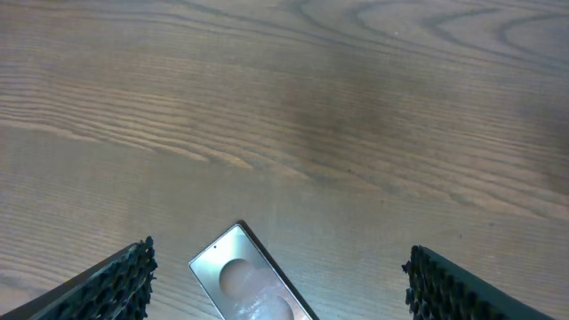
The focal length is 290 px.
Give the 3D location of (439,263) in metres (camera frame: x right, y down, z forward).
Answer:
(0.042, 0.028, 0.079)

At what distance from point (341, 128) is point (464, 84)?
17.5 cm

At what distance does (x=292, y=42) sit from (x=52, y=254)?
41.8cm

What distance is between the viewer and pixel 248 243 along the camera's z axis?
336 mm

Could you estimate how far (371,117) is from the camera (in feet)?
1.232

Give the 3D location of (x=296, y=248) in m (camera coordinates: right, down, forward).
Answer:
(0.011, 0.104, 0.340)

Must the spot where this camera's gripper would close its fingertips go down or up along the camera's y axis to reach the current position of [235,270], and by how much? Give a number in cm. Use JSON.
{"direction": "down", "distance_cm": 9.3}

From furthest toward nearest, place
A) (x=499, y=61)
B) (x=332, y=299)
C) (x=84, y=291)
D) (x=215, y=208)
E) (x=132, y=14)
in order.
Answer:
(x=132, y=14) > (x=499, y=61) > (x=215, y=208) > (x=332, y=299) > (x=84, y=291)

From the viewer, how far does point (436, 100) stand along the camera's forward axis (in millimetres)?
376

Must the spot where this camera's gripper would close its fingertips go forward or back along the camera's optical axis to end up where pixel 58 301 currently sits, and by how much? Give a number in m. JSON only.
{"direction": "back", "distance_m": 0.034}

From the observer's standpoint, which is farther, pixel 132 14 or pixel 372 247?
pixel 132 14

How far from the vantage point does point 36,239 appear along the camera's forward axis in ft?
1.185

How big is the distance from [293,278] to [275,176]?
12.2 centimetres

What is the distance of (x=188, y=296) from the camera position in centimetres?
33.4

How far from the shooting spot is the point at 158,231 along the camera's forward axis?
1.164 feet

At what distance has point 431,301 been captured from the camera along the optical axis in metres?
0.083

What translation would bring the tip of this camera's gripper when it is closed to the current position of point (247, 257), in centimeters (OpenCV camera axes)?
(-4.5, 7.8, 23.7)

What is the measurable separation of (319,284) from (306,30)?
0.340m

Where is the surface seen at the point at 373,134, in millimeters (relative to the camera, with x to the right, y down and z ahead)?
(111, -33, 369)

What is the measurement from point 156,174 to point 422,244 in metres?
0.337

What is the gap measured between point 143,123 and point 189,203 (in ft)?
0.434

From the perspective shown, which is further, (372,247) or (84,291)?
(372,247)

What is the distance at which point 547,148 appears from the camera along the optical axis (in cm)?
35.1

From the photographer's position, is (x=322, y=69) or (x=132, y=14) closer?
(x=322, y=69)

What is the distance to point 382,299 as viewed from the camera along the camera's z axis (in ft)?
1.051

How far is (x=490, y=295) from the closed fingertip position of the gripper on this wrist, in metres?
0.056

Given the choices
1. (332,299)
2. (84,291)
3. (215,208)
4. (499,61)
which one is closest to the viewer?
(84,291)
